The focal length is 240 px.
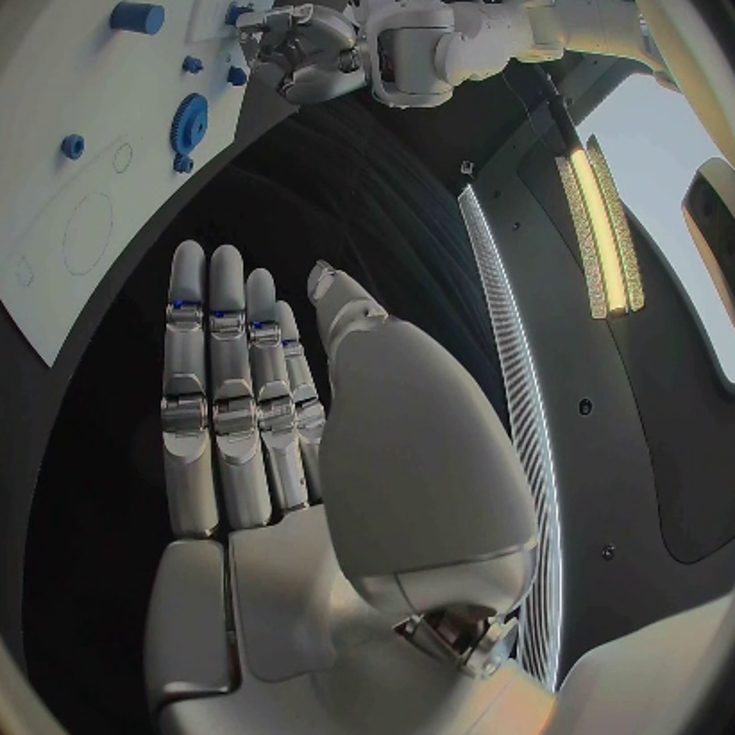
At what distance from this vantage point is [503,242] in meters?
1.855

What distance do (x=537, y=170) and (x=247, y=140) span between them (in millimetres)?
2382

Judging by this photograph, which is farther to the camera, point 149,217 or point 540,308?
point 540,308

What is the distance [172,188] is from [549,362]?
5.756ft

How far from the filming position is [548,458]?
1115 mm

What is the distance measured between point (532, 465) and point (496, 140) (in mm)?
2681

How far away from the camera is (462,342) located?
48.07 inches

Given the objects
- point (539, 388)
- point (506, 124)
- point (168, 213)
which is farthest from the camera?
point (506, 124)

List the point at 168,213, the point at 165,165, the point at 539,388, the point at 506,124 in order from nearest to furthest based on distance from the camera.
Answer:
the point at 165,165
the point at 168,213
the point at 539,388
the point at 506,124

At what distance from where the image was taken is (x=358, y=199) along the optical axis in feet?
3.426

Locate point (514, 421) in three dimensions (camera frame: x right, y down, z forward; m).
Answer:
(0.887, 0.260, 1.302)

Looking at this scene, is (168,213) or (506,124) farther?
(506,124)

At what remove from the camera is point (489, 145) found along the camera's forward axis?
2111 millimetres

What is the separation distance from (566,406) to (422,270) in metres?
1.033

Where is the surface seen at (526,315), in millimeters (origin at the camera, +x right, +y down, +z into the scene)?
(1140, -288, 1505)

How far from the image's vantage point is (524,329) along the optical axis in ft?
4.883

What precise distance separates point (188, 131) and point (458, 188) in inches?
125.56

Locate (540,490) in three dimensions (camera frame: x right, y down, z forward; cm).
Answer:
(95.4, 53.9, 107.1)

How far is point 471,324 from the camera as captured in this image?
4.596 feet

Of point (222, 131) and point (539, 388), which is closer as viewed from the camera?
point (222, 131)

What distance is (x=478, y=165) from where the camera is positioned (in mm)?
2318

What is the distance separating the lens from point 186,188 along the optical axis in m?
0.259

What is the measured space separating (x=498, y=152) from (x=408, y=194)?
5.448 feet
